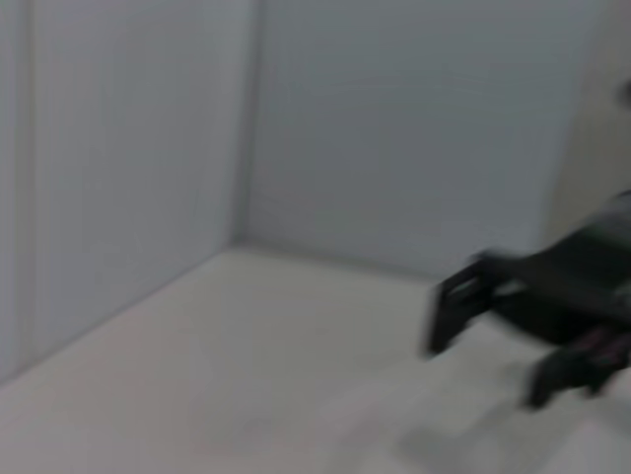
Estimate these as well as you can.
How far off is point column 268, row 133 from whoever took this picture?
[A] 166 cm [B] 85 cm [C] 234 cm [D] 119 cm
[B]
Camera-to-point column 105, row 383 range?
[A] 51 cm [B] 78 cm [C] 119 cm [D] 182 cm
[A]
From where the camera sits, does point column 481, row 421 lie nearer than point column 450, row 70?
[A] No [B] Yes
[B]
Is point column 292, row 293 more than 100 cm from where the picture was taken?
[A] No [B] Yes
[A]
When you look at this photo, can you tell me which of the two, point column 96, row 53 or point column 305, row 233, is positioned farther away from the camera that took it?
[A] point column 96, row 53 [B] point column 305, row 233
[B]
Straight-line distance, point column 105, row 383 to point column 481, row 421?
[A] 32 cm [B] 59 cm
[A]
